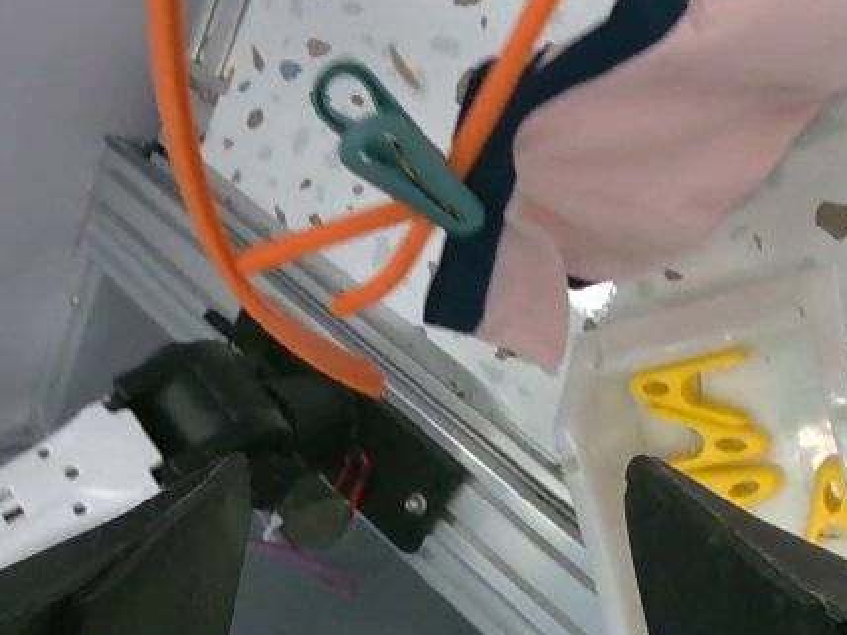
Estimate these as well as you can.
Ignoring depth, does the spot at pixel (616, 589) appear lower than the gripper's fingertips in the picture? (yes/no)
Yes
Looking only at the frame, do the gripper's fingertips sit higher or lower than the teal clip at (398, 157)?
Lower
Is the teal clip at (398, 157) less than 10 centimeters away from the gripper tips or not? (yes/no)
Yes
